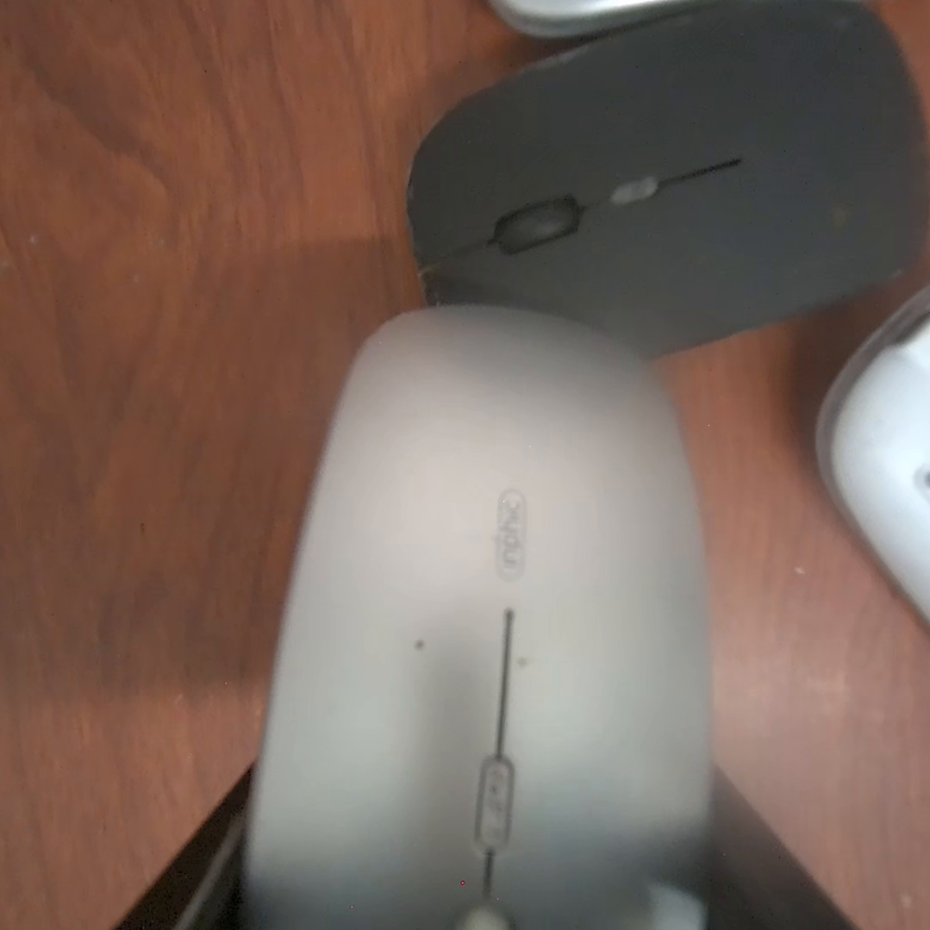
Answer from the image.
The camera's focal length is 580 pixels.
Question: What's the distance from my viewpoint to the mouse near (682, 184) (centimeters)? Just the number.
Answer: 10.5

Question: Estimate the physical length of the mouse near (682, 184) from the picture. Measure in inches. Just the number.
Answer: 4.1

